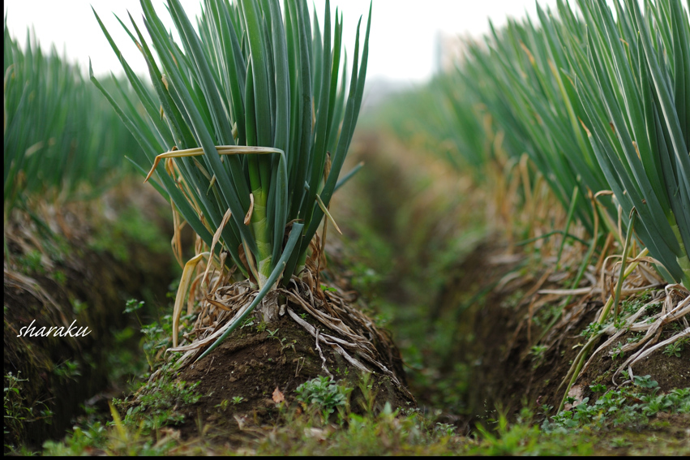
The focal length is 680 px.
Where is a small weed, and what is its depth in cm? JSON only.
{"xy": [322, 395], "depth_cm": 86.8}
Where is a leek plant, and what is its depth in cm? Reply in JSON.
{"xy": [246, 118], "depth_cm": 96.8}
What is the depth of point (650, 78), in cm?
101.4
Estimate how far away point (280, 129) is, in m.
0.96
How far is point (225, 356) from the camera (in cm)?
94.7
